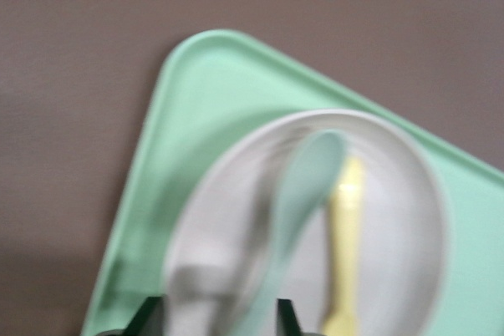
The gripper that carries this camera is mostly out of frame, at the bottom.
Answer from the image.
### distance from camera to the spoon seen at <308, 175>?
0.178 m.

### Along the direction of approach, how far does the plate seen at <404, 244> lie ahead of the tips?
0.073 m.

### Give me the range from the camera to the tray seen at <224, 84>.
0.172 m.

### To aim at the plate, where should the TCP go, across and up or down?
Right by 0.131 m / up by 0.027 m.

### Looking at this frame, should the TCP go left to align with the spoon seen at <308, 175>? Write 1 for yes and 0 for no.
0

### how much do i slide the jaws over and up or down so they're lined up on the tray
Right by 0.002 m / up by 0.125 m.

